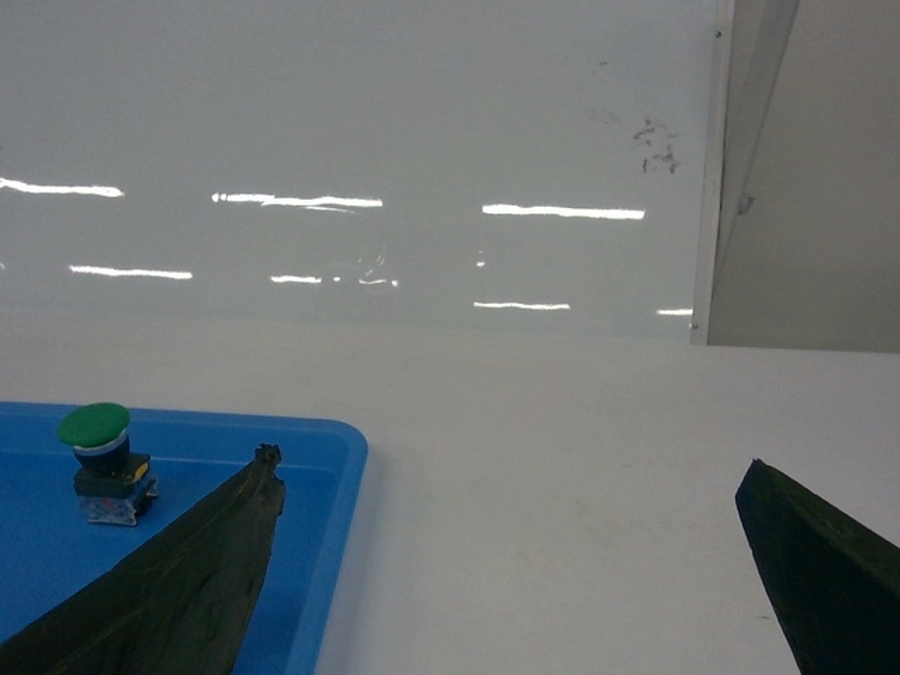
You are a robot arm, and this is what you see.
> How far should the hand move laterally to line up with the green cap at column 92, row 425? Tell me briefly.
Around 23.2 centimeters to the left.
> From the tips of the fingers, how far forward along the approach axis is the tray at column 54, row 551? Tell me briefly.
Something like 15.7 centimeters.
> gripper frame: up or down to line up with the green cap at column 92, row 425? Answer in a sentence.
Go down.
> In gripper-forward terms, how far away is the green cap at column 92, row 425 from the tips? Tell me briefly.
Something like 19.0 centimeters.
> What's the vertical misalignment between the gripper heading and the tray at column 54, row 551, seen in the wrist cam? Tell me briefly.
Roughly 21.3 centimeters down.
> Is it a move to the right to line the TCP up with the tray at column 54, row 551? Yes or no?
no
